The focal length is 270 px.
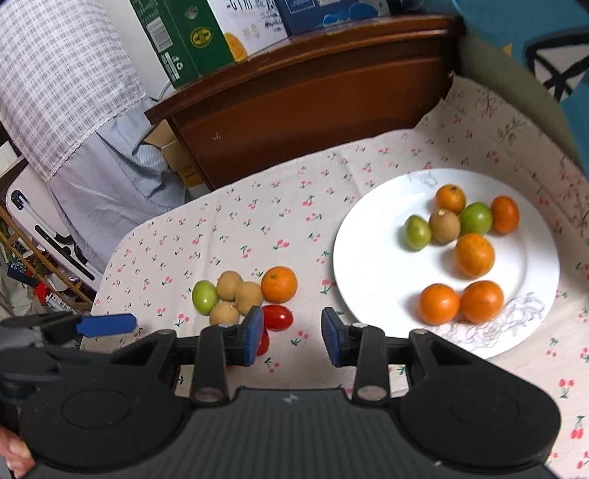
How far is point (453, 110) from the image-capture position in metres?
0.294

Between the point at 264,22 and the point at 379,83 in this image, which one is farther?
the point at 264,22

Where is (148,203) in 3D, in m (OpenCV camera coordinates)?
(-0.353, -0.088, 0.605)

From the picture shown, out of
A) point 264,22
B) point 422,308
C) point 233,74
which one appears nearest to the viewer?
point 422,308

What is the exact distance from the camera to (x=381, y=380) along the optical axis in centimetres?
6.1

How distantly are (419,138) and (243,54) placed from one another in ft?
0.903

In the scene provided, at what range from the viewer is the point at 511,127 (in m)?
0.199

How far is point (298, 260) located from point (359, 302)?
8.6 centimetres

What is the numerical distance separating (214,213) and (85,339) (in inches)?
10.67

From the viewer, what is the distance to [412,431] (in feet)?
0.135

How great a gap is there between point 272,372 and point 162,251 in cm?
25.7

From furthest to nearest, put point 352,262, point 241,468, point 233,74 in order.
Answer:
1. point 233,74
2. point 352,262
3. point 241,468

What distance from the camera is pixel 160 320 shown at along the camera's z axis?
276 millimetres

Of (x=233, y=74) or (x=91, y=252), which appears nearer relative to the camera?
(x=233, y=74)

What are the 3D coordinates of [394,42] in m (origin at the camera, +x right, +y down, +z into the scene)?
(0.132, -0.259, 0.279)

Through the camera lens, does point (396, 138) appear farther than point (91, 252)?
No

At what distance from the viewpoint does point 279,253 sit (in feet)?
0.938

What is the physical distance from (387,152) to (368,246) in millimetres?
167

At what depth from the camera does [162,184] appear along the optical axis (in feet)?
2.100

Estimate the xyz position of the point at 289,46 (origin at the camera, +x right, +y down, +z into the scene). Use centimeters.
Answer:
(-0.5, -24.7, 29.3)

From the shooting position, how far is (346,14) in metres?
0.411

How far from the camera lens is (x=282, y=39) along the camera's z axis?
487 millimetres

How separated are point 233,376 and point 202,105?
0.372 m
